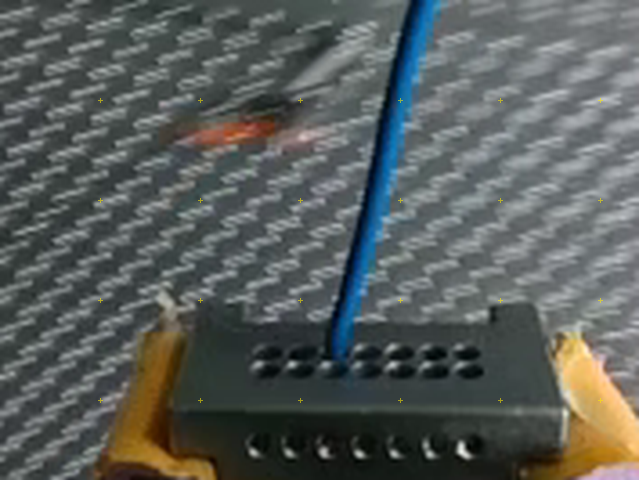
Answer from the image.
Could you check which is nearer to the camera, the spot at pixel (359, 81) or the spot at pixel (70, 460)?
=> spot at pixel (359, 81)
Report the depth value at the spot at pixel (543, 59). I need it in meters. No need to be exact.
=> 0.44
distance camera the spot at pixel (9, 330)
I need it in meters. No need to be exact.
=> 0.53
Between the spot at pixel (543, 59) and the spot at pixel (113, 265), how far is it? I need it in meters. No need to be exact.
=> 0.22
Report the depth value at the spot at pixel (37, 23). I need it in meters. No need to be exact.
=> 0.47
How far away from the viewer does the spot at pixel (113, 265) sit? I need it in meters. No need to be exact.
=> 0.51
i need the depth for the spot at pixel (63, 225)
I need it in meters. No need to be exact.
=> 0.50
